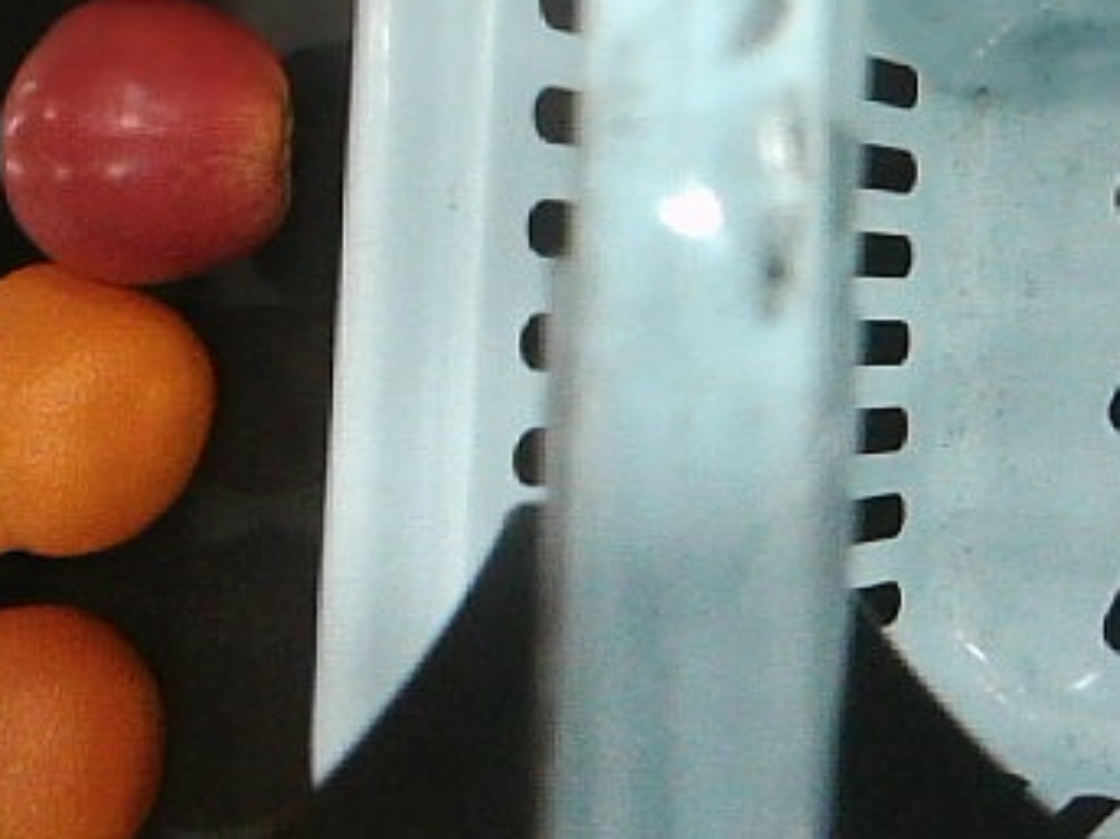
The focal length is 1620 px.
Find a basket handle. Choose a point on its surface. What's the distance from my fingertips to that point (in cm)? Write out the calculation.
Where the fingertips would meet: at (652, 604), depth: about 12.0 cm
Basket handle: at (710, 468), depth: about 7.5 cm
Ahead = object depth - fingertip depth = 7.5 - 12.0 = -4.5 cm
Right of the fingertips: about 0.3 cm
Down from the fingertips: about -1.8 cm
Straight-line distance = sqrt(ahead^2 + right^2 + down^2) = sqrt((-4.5)^2 + 0.3^2 + (-1.8)^2) = 4.9 cm
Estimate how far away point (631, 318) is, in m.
0.074
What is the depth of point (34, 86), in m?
0.488
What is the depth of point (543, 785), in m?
0.081
